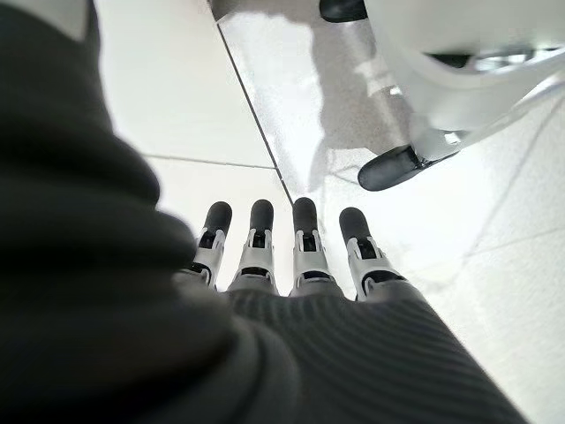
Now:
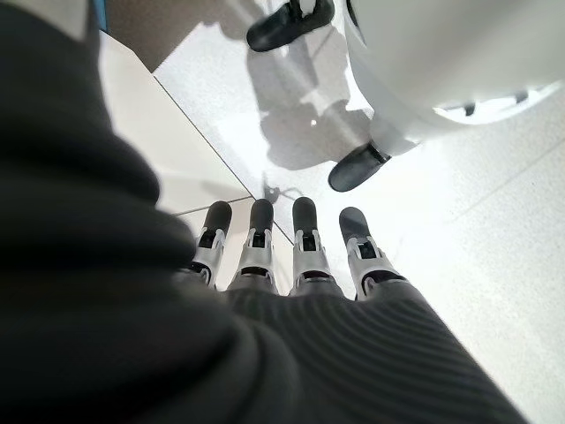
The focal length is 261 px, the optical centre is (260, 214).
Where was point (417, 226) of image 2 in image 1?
[434, 246]
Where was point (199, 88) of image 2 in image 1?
[258, 46]
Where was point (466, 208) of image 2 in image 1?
[494, 243]
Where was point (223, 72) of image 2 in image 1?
[287, 35]
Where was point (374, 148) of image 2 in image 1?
[413, 151]
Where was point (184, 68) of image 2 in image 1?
[250, 22]
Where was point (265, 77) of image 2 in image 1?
[327, 49]
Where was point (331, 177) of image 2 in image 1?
[361, 175]
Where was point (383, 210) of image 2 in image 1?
[404, 220]
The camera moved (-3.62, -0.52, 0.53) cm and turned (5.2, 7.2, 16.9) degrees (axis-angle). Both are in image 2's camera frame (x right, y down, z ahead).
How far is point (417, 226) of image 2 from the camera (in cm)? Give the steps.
Match in image 1: (434, 246)
Lens distortion: small
Without the rotation = (434, 246) rotated by (-5.2, -7.2, -16.9) degrees = (396, 223)
Shift in x = 396 − 417 = -21 px
Pixels from centre = 396 − 260 = 136 px
Depth = (focal length × move right − pixels from centre × move ahead) / shift = (261 × (-3.62) − 136 × 0.53) / (-21) = (-944.82 − 72.08) / (-21) = -1016.9 / (-21) = 48.4 cm
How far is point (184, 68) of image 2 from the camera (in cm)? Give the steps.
Match in image 1: (250, 22)
Lens distortion: small
Without the rotation = (250, 22) rotated by (-5.2, -7.2, -16.9) degrees = (168, 67)
Shift in x = 168 − 184 = -16 px
Pixels from centre = 168 − 260 = -92 px
Depth = (focal length × move right − pixels from centre × move ahead) / shift = (261 × (-3.62) − (-92) × 0.53) / (-16) = (-944.82 − (-48.76)) / (-16) = -896.06 / (-16) = 56.0 cm
